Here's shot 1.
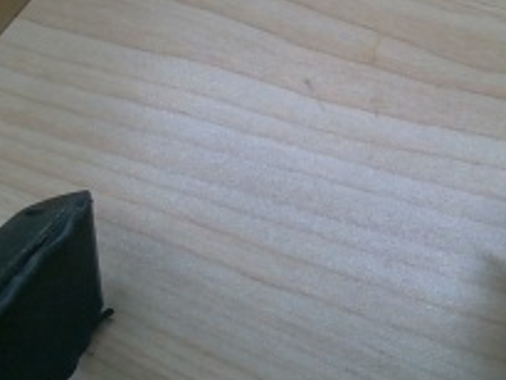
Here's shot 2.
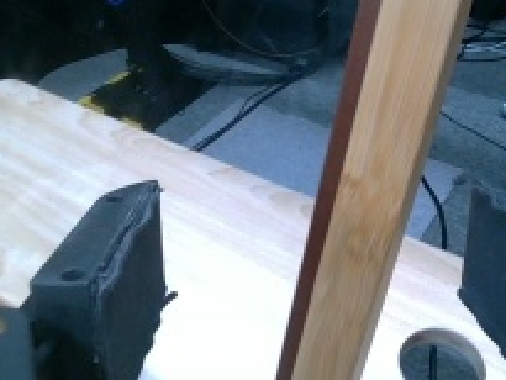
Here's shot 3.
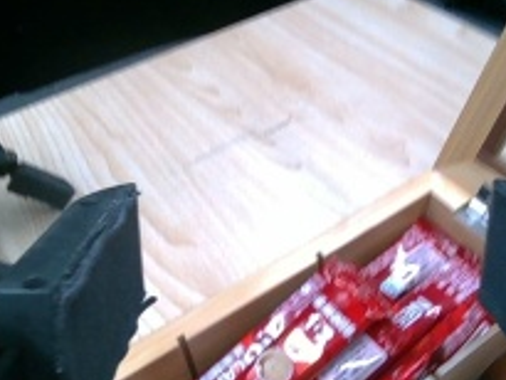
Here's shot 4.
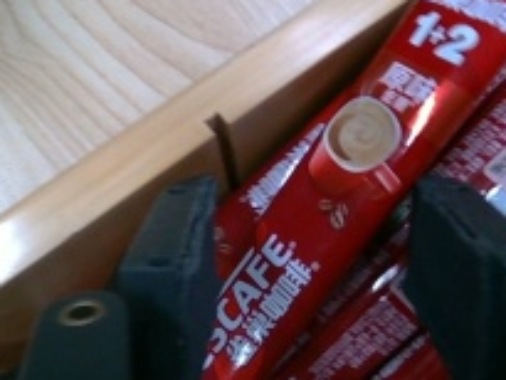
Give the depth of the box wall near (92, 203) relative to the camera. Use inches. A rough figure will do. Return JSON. {"answer_in": 4}
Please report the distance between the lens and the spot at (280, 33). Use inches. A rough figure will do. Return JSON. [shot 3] {"answer_in": 20}
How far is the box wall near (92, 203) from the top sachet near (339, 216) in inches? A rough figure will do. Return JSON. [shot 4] {"answer_in": 2}
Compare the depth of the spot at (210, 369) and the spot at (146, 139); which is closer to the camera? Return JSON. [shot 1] {"answer": "spot at (210, 369)"}
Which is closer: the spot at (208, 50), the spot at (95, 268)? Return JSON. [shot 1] {"answer": "spot at (95, 268)"}
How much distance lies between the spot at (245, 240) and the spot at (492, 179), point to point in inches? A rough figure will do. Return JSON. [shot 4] {"answer_in": 2}
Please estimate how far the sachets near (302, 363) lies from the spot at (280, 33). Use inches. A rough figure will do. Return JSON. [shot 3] {"answer_in": 15}
